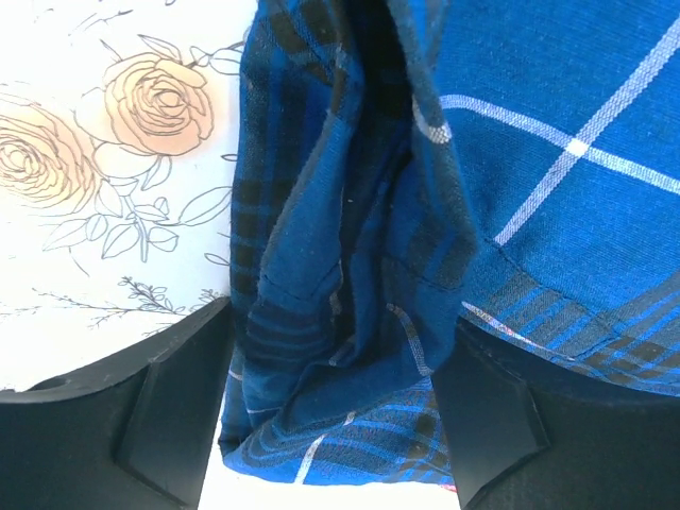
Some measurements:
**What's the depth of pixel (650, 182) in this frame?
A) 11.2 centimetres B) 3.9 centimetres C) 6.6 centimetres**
A

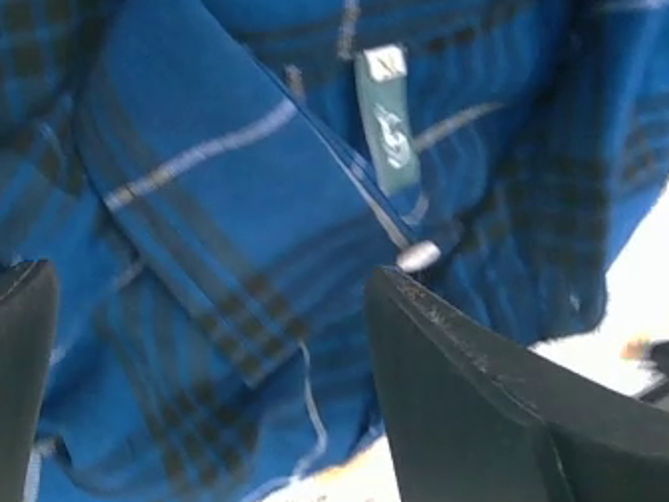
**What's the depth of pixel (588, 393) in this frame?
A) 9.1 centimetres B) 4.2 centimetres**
A

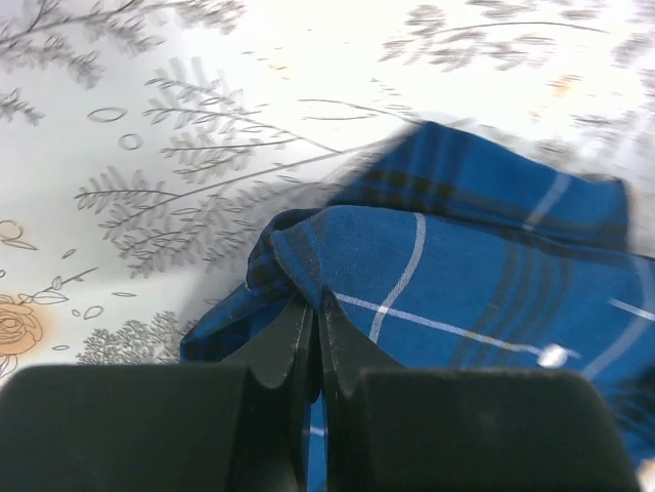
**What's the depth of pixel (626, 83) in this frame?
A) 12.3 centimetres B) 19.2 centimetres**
B

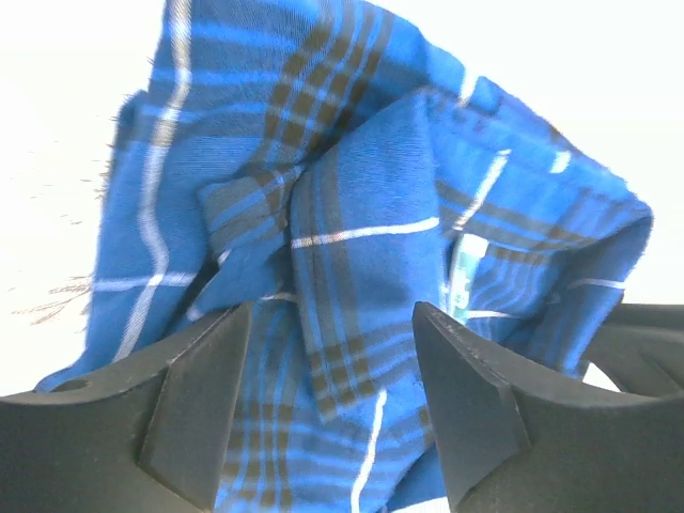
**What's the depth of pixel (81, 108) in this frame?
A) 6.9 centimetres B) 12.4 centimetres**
B

